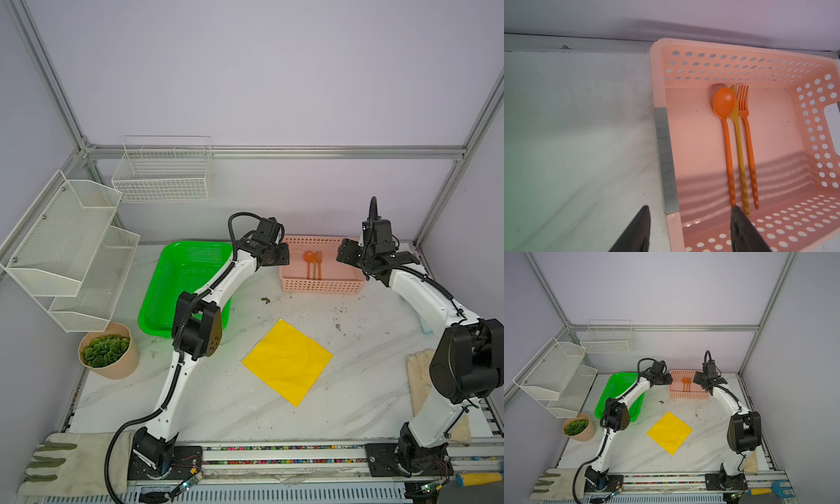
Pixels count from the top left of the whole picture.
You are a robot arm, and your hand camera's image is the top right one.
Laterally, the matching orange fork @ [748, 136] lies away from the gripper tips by 3.6in to the right.
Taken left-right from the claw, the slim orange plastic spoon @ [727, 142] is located 2.2in to the right.
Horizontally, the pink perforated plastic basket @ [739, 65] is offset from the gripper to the right.
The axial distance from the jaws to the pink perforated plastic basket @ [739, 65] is 6.5in.
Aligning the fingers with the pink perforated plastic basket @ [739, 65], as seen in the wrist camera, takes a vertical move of 2.2in up.
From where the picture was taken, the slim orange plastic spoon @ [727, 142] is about 9.4in away.
